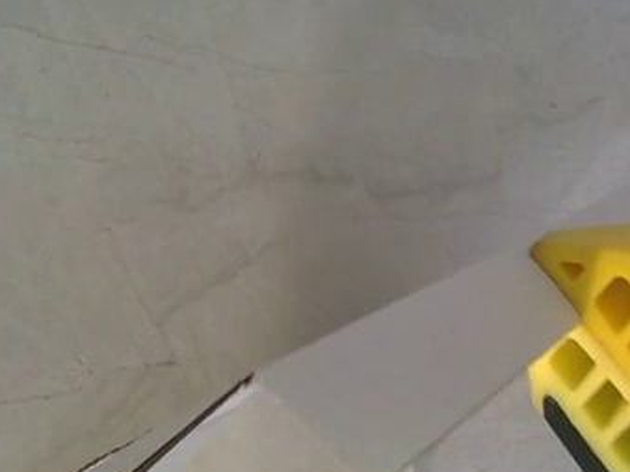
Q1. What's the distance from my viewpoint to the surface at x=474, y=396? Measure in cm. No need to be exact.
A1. 13 cm

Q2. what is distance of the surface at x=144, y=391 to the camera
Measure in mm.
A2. 281 mm

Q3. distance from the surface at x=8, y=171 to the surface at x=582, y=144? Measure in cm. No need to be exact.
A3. 32 cm

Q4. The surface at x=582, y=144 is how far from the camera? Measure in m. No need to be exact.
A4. 0.43 m

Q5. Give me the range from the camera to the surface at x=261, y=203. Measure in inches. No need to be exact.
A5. 12 in

